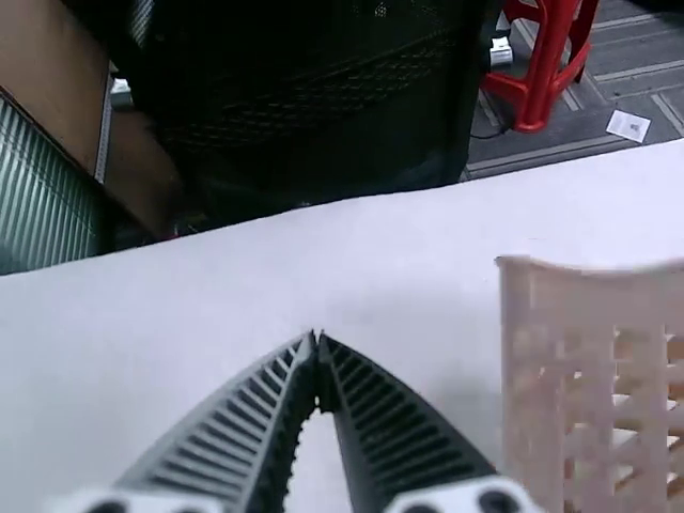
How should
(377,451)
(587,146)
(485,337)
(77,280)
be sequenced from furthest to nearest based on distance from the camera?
1. (587,146)
2. (77,280)
3. (485,337)
4. (377,451)

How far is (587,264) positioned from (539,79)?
110.4 cm

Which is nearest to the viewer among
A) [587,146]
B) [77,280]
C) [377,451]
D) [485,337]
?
[377,451]

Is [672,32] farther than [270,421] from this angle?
Yes

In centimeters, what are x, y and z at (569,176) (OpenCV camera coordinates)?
(15.7, -5.7, 33.5)

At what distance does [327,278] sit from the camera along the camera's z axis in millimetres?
324

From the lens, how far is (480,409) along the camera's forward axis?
0.272 meters

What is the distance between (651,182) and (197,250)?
317 mm

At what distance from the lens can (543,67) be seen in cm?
121.5

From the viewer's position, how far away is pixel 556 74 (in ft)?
4.237

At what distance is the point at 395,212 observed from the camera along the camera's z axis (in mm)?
341

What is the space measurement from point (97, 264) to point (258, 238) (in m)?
0.122

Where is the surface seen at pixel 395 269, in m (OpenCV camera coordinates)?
(0.036, 0.007, 0.320)

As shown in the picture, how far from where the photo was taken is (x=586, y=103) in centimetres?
138.4

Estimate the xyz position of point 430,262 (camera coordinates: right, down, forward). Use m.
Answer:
(0.058, 0.002, 0.319)

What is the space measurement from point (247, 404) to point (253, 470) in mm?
18

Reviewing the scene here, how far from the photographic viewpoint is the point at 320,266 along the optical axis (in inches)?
12.96

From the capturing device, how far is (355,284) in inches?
12.56

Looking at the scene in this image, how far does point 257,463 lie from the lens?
8.8 centimetres

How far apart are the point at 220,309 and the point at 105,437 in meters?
0.102

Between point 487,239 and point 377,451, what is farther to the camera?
point 487,239

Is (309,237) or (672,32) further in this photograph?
(672,32)

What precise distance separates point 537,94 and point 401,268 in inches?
45.26
